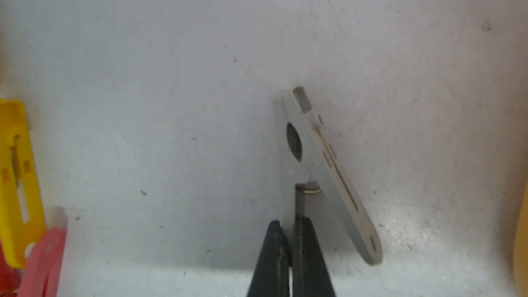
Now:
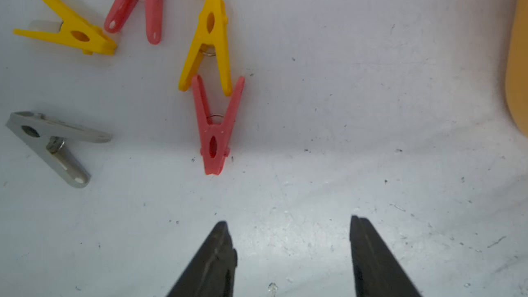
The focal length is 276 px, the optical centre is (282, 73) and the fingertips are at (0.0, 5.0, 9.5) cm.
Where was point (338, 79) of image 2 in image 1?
[220, 226]
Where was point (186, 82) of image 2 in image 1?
out of view
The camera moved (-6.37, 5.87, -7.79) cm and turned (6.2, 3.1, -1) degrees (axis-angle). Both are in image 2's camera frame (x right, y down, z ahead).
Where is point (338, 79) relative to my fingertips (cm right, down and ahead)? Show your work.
Match in image 1: (220, 226)
Lens distortion: small
Without the rotation = (220, 226) rotated by (-6.2, -3.1, 1) degrees = (196, 269)
Disparity in y = 269 - 79 = 190 px
Pixels from centre = 269 - 73 = 196 px
Depth = (focal length × move down - pixels from centre × move ahead) / disparity = (276 × 5.87 - 196 × (-7.79)) / 190 = (1620.12 - (-1526.84)) / 190 = 3146.96 / 190 = 16.6 cm
Right of the camera = (x - centre x) × depth / focal length = (338 - 282) × 16.6 / 276 = 3.4 cm
Down from the camera = (y - centre y) × depth / focal length = (79 - 73) × 16.6 / 276 = 0.4 cm
From the fingertips = (right, down, depth) - fingertips = (3.4, 0.4, 16.6) - (0.0, 5.0, 9.5) = (3.4, -4.6, 7.1) cm
Between the fingers? no
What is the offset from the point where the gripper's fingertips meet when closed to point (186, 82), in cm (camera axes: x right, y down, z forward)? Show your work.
Match in image 1: out of view, so can't triangulate
Estimated depth ≈ 16.0 cm
Right of the camera = (x - centre x) × depth / focal length = (186 - 282) × 16.0 / 276 = -5.6 cm
Down from the camera = (y - centre y) × depth / focal length = (82 - 73) × 16.0 / 276 = 0.5 cm
From the fingertips = (right, down, depth) - fingertips = (-5.6, 0.5, 16.0) - (0.0, 5.0, 9.5) = (-5.6, -4.5, 6.5) cm
Between the fingers? no
